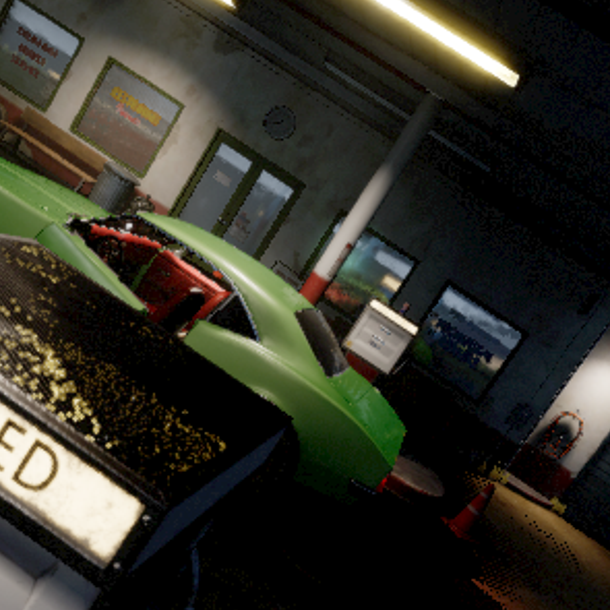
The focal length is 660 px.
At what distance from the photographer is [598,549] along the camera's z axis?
1150cm

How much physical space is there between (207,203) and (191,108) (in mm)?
1727

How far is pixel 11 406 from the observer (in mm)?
796

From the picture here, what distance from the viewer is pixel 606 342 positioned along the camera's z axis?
11.9 metres

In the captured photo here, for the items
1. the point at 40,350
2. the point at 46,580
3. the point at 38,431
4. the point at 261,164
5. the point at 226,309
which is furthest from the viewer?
the point at 261,164

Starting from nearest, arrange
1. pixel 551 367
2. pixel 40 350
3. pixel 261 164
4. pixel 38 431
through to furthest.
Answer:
pixel 38 431, pixel 40 350, pixel 551 367, pixel 261 164

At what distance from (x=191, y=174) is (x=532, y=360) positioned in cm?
709

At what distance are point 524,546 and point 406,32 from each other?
6.57 meters

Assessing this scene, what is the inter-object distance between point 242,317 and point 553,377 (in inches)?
309

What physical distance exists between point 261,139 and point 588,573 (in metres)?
9.16

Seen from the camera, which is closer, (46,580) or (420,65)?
(46,580)

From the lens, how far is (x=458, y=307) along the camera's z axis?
11714 mm

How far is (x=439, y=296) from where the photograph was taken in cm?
1174

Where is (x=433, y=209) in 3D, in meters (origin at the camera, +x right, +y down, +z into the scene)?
(2.32, -1.63, 11.78)

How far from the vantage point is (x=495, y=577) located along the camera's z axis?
6.74m

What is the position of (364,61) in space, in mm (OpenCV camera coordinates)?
(882, -3337, 9524)

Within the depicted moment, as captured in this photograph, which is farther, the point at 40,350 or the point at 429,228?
the point at 429,228

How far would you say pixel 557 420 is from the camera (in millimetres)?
11999

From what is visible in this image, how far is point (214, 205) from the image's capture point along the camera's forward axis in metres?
12.8

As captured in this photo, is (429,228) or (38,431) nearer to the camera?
(38,431)

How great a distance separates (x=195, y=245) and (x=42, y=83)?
971cm

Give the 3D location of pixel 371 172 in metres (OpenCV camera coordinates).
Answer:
(1.24, -2.30, 12.02)

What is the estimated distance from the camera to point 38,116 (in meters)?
13.2
